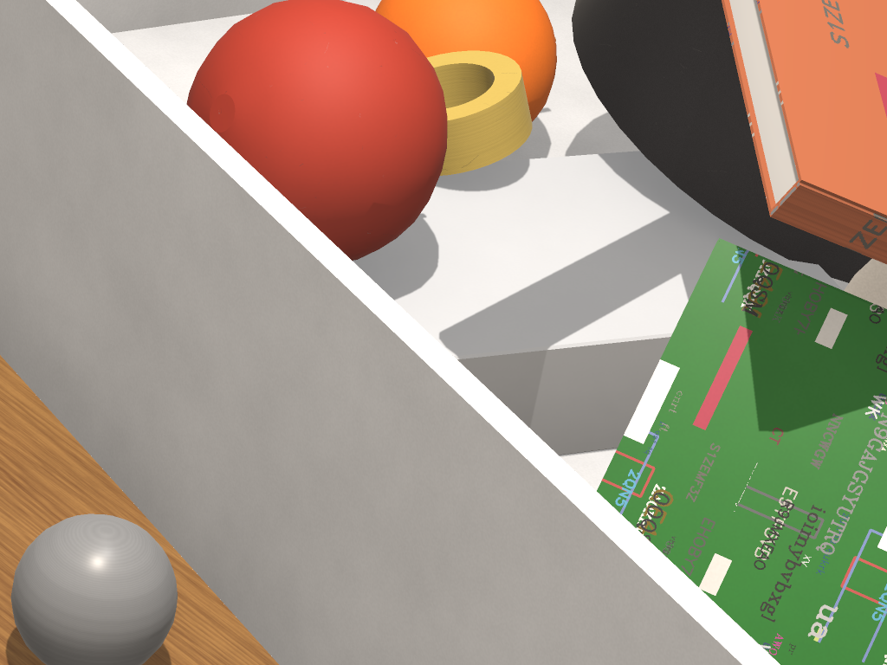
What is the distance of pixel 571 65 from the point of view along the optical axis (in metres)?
1.241

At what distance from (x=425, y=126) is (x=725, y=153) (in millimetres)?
126

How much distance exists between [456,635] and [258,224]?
0.124m

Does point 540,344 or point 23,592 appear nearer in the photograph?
point 23,592

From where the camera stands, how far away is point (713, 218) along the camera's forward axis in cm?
107.6

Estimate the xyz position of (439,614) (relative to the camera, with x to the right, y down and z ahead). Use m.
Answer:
(-0.001, 0.072, 0.842)

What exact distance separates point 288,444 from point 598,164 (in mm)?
241

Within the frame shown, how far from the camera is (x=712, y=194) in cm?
105.8

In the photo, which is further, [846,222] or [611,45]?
[611,45]

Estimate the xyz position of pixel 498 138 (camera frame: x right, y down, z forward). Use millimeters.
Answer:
(17, -62, 1052)

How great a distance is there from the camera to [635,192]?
3.544ft

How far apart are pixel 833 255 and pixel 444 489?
0.886 feet

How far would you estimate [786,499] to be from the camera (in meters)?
0.896

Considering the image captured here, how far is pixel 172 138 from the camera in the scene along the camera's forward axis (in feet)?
2.974

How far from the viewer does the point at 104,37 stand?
937mm

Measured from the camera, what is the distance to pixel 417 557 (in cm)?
84.6

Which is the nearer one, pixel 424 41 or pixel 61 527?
pixel 61 527
